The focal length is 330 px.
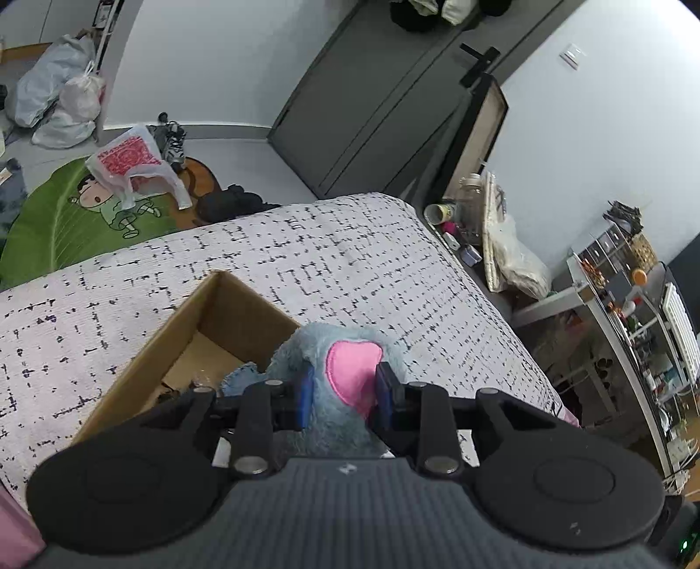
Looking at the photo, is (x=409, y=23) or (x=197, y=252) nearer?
(x=197, y=252)

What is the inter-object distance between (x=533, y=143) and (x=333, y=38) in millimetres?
1032

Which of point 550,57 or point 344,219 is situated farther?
point 550,57

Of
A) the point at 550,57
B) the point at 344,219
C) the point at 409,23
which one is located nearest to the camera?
the point at 344,219

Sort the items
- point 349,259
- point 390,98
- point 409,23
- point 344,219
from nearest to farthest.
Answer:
point 349,259 < point 344,219 < point 409,23 < point 390,98

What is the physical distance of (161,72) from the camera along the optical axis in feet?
2.751

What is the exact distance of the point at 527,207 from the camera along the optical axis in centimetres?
103.2

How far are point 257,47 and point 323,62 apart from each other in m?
0.377

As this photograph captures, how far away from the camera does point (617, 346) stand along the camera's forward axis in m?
0.605

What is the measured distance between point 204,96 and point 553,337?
5.363 feet

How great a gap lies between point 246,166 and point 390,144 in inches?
25.40

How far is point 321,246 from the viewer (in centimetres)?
49.1

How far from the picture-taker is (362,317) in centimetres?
45.4

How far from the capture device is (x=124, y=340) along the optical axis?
24.5cm

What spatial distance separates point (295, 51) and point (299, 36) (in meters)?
0.086

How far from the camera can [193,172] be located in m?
1.106

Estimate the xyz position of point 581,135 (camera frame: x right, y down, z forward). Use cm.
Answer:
(83.1, -55.3, 83.0)

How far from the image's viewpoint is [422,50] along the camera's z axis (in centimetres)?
103.5

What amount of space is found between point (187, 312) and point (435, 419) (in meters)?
0.208

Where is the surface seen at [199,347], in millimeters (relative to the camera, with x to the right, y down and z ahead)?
(-144, 54, 292)

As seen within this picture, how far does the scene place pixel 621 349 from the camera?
1.964ft

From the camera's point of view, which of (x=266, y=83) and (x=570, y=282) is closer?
(x=570, y=282)

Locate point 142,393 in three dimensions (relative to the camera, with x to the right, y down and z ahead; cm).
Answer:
(-15.8, 7.8, 20.8)
